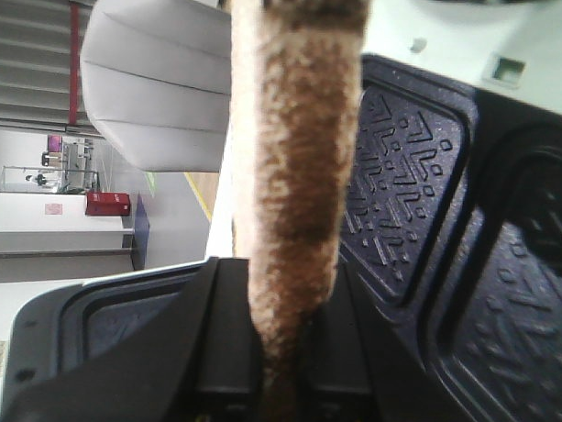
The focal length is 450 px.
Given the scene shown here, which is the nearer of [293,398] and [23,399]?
[23,399]

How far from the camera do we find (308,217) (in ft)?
0.26

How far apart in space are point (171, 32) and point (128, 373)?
1270mm

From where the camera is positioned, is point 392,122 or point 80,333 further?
point 80,333

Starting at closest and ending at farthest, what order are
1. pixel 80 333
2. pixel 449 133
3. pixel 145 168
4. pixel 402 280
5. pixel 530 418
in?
pixel 530 418 → pixel 449 133 → pixel 402 280 → pixel 80 333 → pixel 145 168

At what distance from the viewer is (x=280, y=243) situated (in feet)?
0.26

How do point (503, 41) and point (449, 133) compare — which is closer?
point (503, 41)

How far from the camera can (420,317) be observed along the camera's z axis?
22.5cm

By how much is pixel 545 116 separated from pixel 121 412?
17.2 cm

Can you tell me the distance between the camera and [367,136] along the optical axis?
0.27m

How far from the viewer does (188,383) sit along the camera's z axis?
74 millimetres

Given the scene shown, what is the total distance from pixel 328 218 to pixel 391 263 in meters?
0.17

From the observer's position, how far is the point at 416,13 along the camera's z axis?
0.759 ft

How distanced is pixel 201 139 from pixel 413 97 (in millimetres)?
1217

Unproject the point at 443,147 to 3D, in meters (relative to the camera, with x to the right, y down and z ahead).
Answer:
(0.077, -0.030, 0.213)

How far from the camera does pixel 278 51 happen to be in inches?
2.55

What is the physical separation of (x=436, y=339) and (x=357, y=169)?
4.28 inches

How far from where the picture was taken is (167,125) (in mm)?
1369

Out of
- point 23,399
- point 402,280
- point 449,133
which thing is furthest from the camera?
point 402,280

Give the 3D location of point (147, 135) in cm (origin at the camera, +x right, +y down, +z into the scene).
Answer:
(-39.7, -22.5, 133.9)

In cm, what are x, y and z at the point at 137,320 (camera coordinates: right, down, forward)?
(-9.0, 6.9, 28.9)

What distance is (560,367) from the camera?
167 millimetres

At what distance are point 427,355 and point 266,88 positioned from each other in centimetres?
19.1
